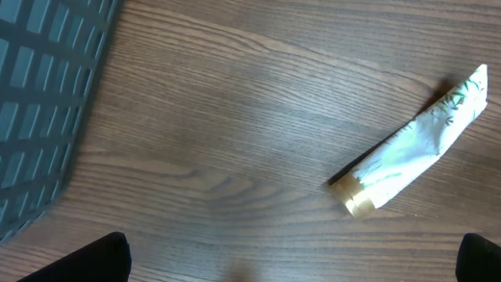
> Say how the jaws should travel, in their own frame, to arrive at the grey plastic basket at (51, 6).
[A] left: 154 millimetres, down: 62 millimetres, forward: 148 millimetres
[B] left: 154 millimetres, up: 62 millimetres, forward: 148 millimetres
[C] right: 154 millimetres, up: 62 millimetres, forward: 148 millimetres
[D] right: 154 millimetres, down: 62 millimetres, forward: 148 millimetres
[B]
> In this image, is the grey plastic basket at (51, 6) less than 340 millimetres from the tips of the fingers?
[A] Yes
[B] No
[A]
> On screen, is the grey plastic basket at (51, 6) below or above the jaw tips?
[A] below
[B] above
[B]
